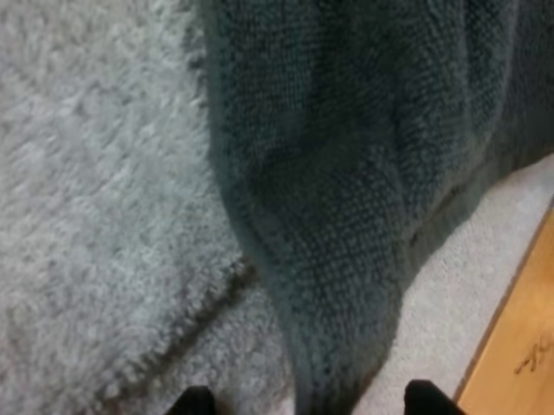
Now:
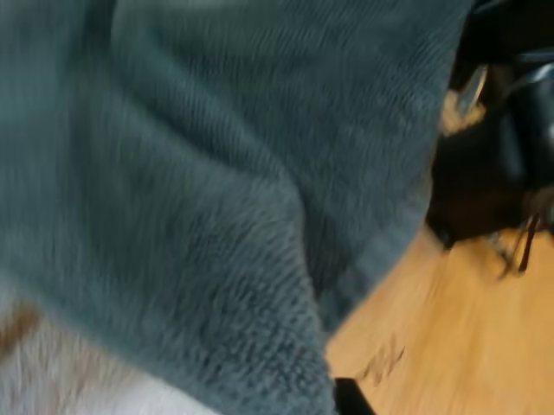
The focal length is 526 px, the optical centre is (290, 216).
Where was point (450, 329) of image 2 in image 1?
out of view
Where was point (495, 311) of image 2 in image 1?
out of view
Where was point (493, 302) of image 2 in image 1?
out of view
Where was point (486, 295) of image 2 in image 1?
out of view
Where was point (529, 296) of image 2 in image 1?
out of view
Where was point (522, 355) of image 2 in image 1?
out of view
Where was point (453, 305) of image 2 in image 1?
out of view
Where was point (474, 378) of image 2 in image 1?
out of view
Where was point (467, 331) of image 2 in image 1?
out of view
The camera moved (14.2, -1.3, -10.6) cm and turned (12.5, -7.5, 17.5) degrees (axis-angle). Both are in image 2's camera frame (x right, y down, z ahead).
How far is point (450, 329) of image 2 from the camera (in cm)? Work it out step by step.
In image 1: out of view, so can't triangulate
Estimated depth: about 45.1 cm
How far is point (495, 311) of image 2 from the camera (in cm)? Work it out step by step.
In image 1: out of view, so can't triangulate
Estimated depth: about 50.0 cm
